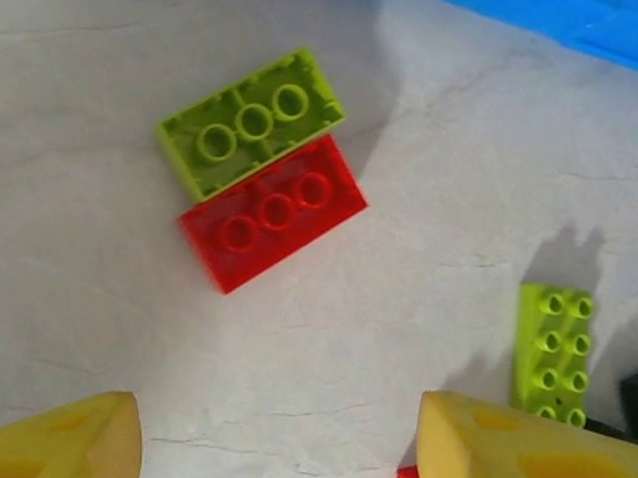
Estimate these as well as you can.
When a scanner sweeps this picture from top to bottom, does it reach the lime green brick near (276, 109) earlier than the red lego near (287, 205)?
Yes
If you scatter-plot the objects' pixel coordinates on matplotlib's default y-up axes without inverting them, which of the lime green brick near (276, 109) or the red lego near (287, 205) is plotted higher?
The red lego
